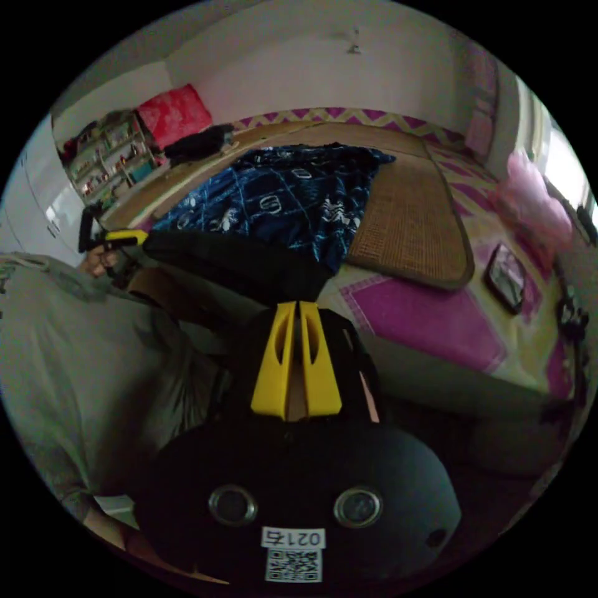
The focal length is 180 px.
Find the distance between the spot at (205, 180) and the camera. Answer: approx. 629 millimetres
Which of the two, the spot at (430, 217) or the spot at (428, 195), is further from the camera? Answer: the spot at (428, 195)
How do the spot at (298, 209) and the spot at (288, 268) compare, which is closer to the camera? Answer: the spot at (288, 268)
How much distance separates the camera from the spot at (263, 270)? Answer: approx. 346 millimetres
Q: distance between the spot at (425, 270) and the spot at (263, 270)? Answer: approx. 333 millimetres
Camera-to-spot at (425, 270) range? Answer: approx. 302 millimetres
Report the point-to-point distance between the spot at (428, 195) and the spot at (205, 180). Answer: approx. 926 millimetres
Distance of the spot at (430, 217) relative to the spot at (298, 209)? Answer: approx. 378 millimetres
